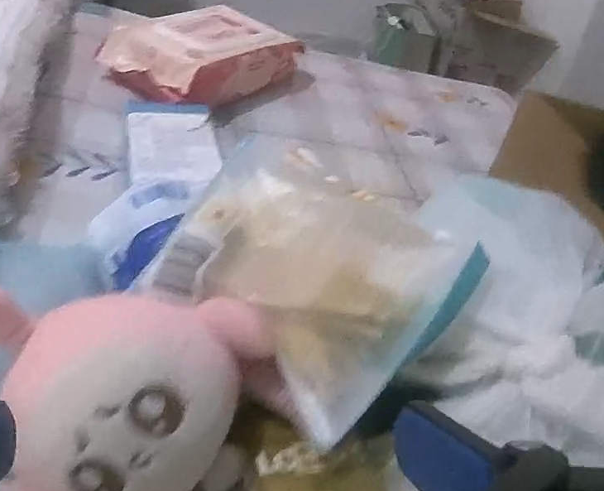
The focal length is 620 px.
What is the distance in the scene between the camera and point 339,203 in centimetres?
26.9

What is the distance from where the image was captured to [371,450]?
26.5 centimetres

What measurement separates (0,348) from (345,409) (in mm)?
135

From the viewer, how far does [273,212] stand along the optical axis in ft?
0.869

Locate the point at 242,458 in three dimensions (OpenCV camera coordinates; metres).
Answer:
(-0.024, 0.091, 0.253)

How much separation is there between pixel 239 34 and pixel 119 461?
454 mm

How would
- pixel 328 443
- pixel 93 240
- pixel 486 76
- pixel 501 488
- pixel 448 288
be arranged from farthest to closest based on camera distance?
pixel 486 76 > pixel 93 240 > pixel 448 288 > pixel 328 443 > pixel 501 488

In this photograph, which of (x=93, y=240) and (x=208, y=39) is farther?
(x=208, y=39)

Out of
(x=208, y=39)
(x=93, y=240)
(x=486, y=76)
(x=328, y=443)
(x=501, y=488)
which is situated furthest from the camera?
(x=486, y=76)

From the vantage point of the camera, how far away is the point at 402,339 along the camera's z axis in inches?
9.77

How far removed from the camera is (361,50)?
6.619 feet

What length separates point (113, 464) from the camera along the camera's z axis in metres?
0.194

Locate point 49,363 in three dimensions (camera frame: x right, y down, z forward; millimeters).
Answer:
(-87, 41, 198)

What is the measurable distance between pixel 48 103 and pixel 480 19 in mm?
1538

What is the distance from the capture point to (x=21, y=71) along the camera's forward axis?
39.1 cm

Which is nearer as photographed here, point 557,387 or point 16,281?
point 557,387

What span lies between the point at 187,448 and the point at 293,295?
7.4cm

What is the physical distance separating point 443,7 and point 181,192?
172.1 centimetres

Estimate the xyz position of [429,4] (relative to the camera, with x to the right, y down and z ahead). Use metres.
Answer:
(0.434, -0.782, 1.890)

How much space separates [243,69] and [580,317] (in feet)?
1.235

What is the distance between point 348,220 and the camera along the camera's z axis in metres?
0.265

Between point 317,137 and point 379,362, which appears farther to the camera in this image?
point 317,137

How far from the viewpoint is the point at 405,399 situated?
0.947 feet
